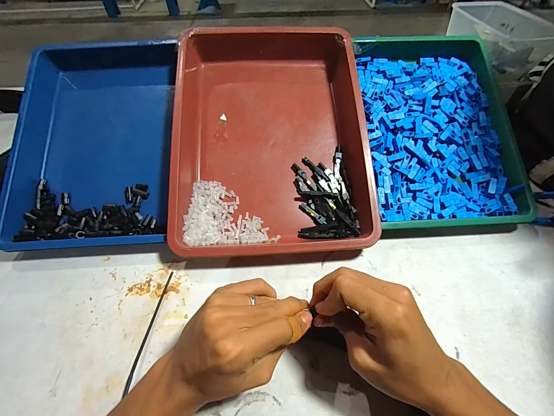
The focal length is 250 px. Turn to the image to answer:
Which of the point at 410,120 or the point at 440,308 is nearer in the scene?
the point at 440,308

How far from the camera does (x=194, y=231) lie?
32.7cm

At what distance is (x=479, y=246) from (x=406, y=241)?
99 millimetres

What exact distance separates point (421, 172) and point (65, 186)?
0.531 meters

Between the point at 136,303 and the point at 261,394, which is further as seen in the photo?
the point at 136,303

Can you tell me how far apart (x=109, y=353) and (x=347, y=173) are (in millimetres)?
370

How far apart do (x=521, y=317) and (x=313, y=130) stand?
1.172 ft

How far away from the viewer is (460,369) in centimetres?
20.1

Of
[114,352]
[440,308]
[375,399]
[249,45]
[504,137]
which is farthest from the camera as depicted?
[249,45]

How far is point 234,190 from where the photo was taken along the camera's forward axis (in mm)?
374

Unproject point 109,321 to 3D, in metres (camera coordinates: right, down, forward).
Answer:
(-0.194, 0.131, 0.291)

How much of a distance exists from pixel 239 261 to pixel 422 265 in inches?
9.62

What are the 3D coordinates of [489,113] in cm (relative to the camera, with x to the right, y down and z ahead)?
(33.7, -15.0, 39.8)

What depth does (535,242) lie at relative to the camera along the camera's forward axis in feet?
1.162

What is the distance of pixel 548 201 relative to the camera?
0.393 metres

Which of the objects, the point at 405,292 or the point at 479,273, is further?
the point at 479,273

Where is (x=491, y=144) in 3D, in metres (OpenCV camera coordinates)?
(0.326, -0.097, 0.381)

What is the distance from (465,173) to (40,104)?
66.2cm

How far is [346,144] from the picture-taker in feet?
1.272

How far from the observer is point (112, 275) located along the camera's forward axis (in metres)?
0.324

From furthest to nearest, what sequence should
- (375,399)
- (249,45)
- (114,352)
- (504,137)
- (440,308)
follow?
(249,45)
(504,137)
(440,308)
(114,352)
(375,399)

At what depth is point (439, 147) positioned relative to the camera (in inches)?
15.36

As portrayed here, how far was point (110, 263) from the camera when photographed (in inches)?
13.20
